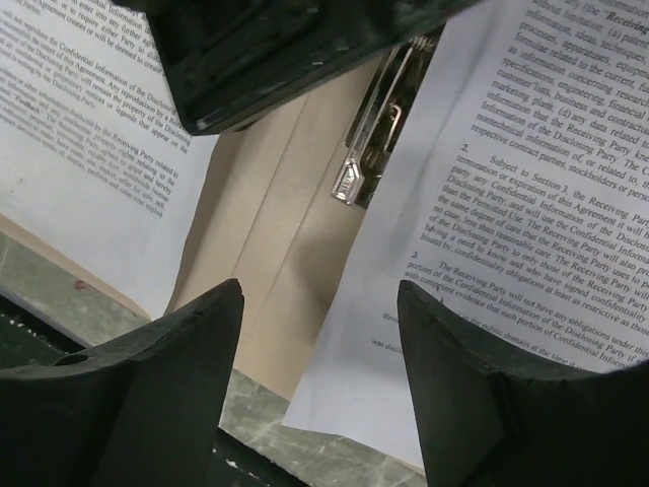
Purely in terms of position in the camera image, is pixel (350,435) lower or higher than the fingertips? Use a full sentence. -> Pixel (350,435) is lower in the camera image.
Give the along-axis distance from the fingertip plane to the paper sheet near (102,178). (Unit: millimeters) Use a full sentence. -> To be level with the paper sheet near (102,178), the gripper must still advance 68 millimetres.
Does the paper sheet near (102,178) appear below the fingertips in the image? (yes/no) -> No.
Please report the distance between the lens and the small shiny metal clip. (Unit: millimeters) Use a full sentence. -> The small shiny metal clip is at a depth of 163 millimetres.
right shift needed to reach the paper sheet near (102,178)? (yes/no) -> No
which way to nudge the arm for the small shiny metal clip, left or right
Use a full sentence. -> Horizontally, the small shiny metal clip is offset from the gripper to the right.
